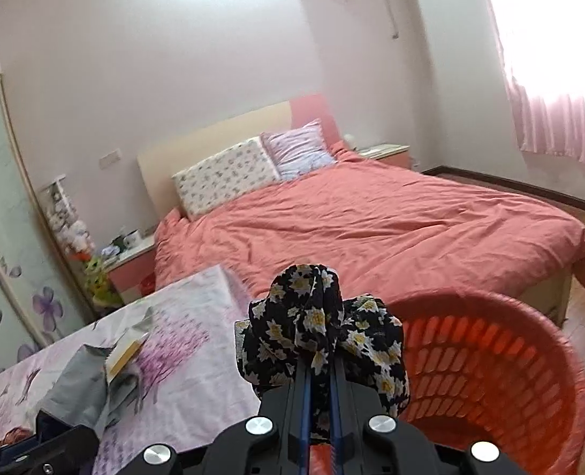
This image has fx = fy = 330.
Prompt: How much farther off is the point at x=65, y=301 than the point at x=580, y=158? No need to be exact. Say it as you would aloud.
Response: Forty-three centimetres

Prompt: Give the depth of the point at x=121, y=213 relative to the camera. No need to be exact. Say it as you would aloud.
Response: Two hundred twenty-four centimetres

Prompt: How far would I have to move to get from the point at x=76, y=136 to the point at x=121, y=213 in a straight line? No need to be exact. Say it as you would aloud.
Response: Seventy centimetres

